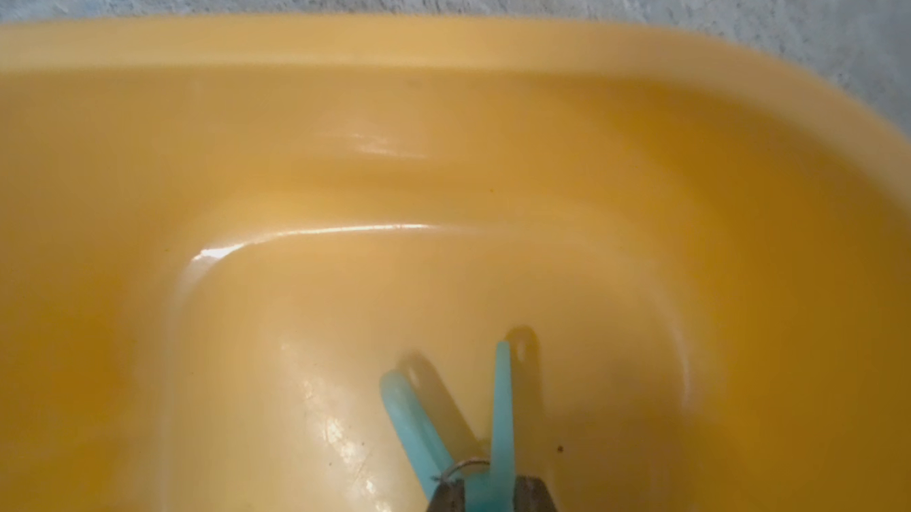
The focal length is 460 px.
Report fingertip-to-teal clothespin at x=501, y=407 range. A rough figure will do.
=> About 2 centimetres.
